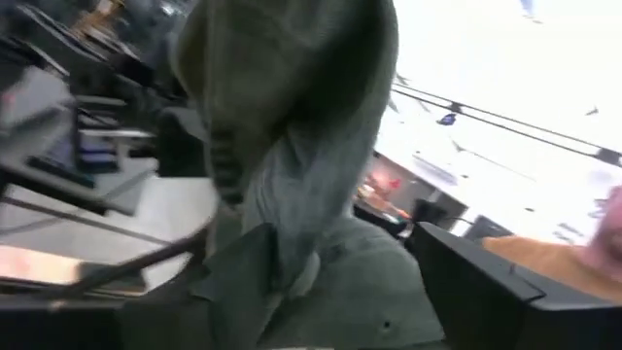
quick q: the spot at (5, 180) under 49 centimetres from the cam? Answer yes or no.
No
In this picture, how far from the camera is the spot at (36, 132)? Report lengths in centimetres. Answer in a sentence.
The range from the camera to the spot at (36, 132) is 81 centimetres.
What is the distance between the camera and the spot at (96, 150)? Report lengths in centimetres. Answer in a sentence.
The estimated depth of the spot at (96, 150) from the camera is 24 centimetres.
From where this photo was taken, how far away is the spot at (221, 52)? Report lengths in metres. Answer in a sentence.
The z-distance from the camera to the spot at (221, 52) is 0.13 metres.
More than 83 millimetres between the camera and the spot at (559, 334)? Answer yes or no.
No
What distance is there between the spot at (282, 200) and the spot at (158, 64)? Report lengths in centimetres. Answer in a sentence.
The straight-line distance between the spot at (282, 200) and the spot at (158, 64) is 29 centimetres.
